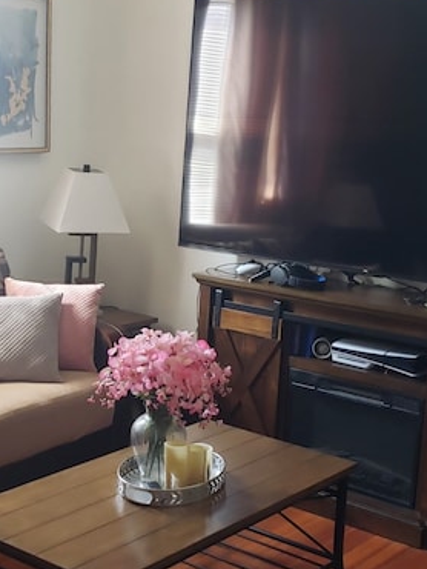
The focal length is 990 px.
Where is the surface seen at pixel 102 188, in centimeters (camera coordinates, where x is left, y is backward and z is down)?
(48, -426, -41)

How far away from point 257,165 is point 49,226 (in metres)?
0.97

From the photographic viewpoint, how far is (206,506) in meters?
2.64

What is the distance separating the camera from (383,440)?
12.1ft

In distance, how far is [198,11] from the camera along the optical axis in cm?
405

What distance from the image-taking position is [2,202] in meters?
4.52

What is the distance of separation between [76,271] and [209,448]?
87.0 inches

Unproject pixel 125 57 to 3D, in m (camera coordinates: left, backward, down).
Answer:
(0.42, -4.65, -1.06)

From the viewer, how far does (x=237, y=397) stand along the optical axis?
398cm

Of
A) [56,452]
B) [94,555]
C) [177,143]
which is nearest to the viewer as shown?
[94,555]

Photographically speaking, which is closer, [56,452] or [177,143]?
[56,452]

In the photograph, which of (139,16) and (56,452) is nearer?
(56,452)

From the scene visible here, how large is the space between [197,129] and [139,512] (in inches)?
77.8

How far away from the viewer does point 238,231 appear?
4032 millimetres

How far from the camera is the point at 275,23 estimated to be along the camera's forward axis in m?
3.85

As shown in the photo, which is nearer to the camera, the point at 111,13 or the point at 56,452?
the point at 56,452

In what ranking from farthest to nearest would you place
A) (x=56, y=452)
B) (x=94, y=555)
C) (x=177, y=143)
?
(x=177, y=143) > (x=56, y=452) > (x=94, y=555)

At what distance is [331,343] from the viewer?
12.3 feet

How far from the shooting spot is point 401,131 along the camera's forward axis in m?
3.59

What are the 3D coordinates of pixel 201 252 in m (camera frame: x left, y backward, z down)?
(0.06, -4.47, -0.14)

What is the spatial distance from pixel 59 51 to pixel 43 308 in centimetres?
155

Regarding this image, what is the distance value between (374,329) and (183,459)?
3.78 ft

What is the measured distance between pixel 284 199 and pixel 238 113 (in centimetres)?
40
